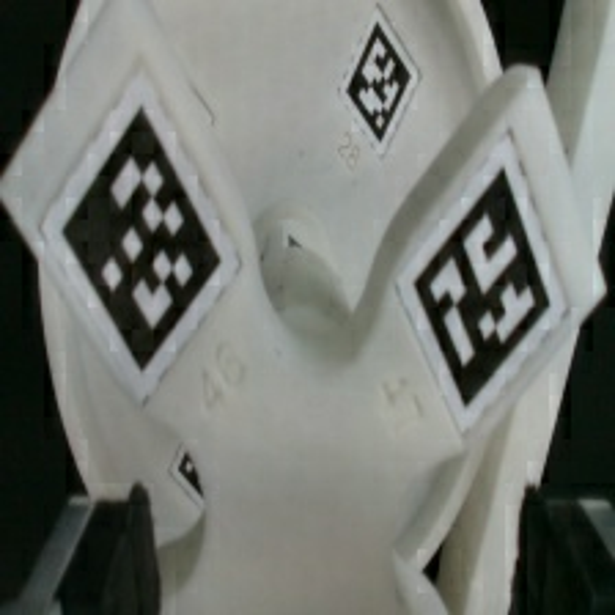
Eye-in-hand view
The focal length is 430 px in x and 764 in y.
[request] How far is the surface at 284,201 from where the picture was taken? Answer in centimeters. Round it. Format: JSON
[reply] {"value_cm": 20}
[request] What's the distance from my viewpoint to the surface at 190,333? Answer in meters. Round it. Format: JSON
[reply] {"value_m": 0.08}
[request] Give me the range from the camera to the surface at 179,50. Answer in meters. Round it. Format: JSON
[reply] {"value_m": 0.18}
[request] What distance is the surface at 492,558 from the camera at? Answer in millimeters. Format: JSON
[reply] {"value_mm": 205}
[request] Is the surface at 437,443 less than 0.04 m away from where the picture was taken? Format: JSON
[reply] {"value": false}
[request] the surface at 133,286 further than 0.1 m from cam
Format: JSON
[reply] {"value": false}
